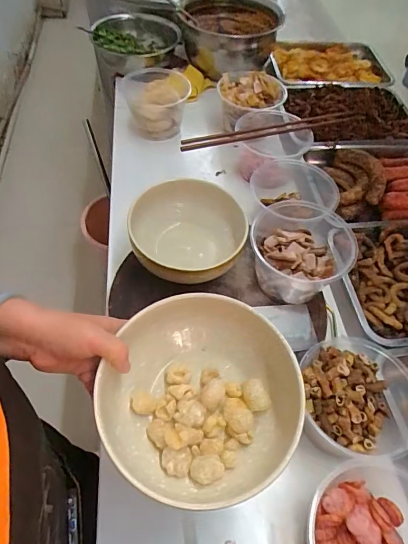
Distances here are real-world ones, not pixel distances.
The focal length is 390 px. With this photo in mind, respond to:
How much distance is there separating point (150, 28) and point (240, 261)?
0.838 m

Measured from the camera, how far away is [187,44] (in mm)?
1118

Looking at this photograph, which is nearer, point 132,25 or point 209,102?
point 209,102

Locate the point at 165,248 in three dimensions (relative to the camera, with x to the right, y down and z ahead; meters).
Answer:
(-0.075, -0.045, 0.742)

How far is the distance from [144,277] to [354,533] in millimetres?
495

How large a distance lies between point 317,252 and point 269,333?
0.309 metres

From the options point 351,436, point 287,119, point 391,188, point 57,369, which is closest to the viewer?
point 57,369

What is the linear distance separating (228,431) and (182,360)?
9.6cm

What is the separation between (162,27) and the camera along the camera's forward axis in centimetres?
112.9

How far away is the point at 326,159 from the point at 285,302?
45.6cm

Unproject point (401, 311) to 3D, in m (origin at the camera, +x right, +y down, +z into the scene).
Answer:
(0.351, 0.070, 0.684)

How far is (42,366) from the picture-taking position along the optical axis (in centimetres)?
38.4

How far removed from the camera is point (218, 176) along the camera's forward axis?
0.911 metres

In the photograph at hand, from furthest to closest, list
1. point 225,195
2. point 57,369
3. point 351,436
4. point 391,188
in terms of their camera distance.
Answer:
point 391,188 > point 225,195 > point 351,436 > point 57,369

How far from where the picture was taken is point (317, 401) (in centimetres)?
53.4

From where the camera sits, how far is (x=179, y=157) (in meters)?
0.980

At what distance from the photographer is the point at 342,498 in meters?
0.488

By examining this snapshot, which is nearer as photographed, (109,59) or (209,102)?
(209,102)

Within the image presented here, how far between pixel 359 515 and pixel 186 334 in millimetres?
319

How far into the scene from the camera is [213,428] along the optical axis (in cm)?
40.8

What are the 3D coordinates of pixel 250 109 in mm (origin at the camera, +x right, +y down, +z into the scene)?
(107, -379, 895)

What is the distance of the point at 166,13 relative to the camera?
1.091 metres

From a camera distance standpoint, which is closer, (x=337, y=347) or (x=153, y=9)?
(x=337, y=347)
